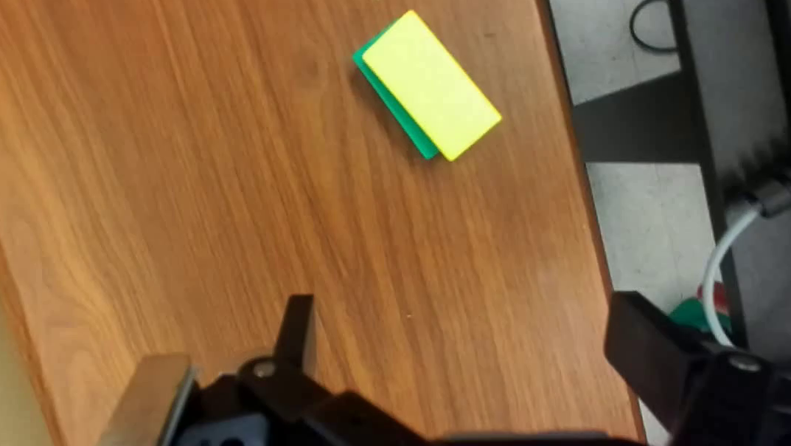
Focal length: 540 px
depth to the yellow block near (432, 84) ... 232 mm.
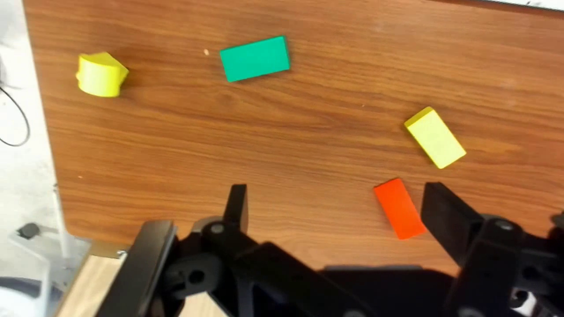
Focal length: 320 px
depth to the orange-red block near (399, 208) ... 364 mm.
